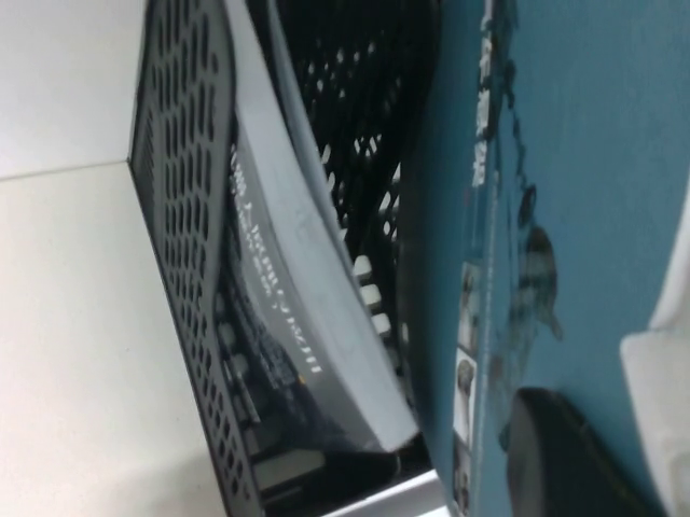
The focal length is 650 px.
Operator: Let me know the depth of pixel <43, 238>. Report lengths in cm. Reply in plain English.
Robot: The range from the camera to pixel <43, 238> is 46.1 cm.
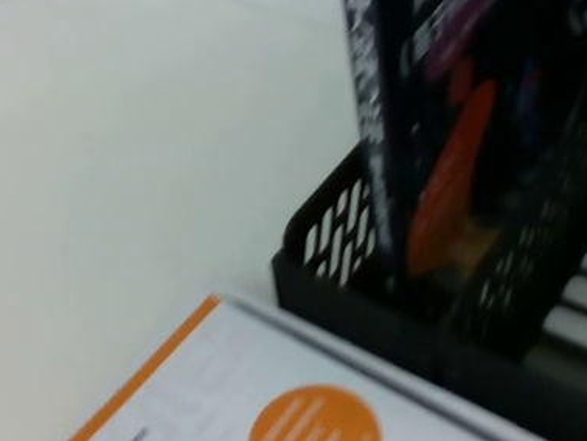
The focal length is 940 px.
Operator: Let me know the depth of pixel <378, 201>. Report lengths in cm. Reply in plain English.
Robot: The range from the camera to pixel <378, 201> is 40.5 cm.
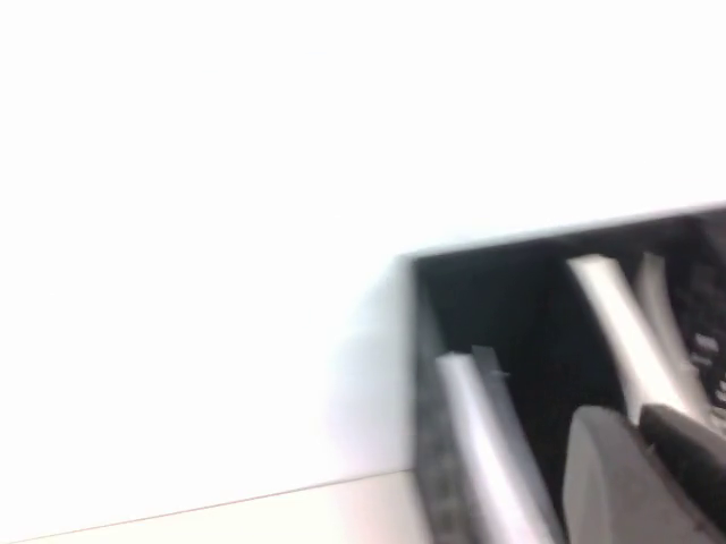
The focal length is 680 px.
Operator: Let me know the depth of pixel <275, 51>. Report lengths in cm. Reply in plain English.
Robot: The range from the camera to pixel <275, 51> is 30.3 cm.
